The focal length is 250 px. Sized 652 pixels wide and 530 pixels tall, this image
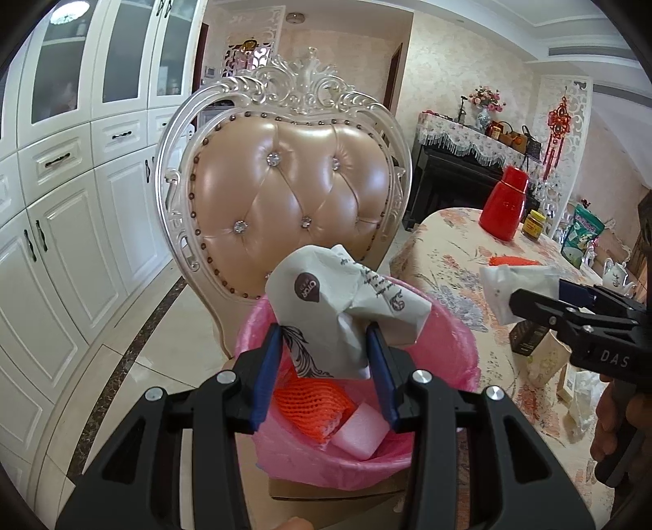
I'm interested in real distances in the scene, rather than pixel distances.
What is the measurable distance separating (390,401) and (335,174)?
1.461 ft

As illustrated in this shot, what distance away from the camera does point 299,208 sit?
44.5cm

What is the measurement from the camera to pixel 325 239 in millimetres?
502

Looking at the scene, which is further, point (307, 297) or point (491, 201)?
point (491, 201)

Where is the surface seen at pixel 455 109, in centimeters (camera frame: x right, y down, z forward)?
(142.2, -172.8, 206.0)

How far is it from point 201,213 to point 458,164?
7.799 feet

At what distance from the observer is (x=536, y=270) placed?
0.151 m

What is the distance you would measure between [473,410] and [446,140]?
8.567ft

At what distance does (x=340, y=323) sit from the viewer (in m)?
0.105

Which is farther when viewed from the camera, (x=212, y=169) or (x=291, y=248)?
(x=291, y=248)

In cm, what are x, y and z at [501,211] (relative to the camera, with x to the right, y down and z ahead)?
(54.5, -17.6, 62.5)

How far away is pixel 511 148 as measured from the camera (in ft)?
6.236

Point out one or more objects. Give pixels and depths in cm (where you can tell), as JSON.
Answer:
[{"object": "orange net", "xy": [310, 408]}, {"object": "white foam block", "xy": [359, 428], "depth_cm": 30.1}, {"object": "pink-lined bin", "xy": [444, 338], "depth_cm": 26.2}, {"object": "padded chair", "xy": [285, 196], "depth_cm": 42.3}, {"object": "crumpled printed paper bag", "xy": [338, 310], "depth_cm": 10.5}]

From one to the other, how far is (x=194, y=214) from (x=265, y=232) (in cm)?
13.3

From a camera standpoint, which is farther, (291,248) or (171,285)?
(171,285)

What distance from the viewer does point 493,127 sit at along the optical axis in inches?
75.36

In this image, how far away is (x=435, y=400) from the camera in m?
0.063

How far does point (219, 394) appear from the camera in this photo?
2.64 inches
